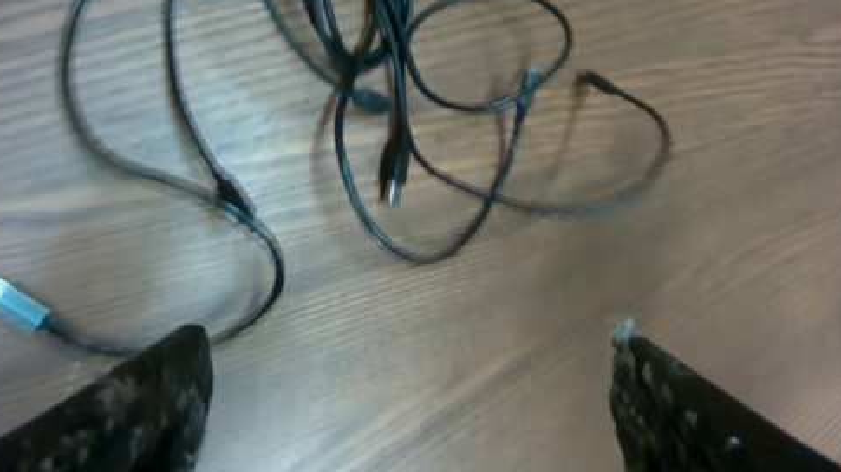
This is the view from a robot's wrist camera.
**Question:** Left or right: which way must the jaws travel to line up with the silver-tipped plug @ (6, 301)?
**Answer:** left

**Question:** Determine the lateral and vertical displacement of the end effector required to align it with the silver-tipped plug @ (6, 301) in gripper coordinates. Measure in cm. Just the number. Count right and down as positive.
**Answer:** [-18.9, 9.7]

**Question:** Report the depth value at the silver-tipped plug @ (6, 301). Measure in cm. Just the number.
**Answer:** 25.5

